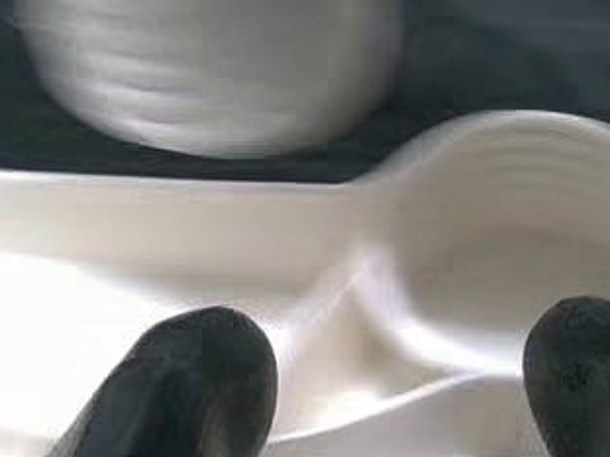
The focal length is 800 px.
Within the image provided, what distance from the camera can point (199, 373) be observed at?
7.8cm

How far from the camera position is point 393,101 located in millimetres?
204

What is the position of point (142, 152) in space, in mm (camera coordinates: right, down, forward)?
(-39, -18, 196)

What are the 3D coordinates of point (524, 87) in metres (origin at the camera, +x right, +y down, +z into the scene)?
(0.056, -0.036, 0.204)

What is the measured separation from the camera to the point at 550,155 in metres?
0.177

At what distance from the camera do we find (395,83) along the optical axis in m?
0.209

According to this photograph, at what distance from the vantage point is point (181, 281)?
0.176 m

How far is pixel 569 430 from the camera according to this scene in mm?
86

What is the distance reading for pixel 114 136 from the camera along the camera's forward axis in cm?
20.1

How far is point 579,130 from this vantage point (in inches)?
7.10

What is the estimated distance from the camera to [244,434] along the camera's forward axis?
3.44 inches
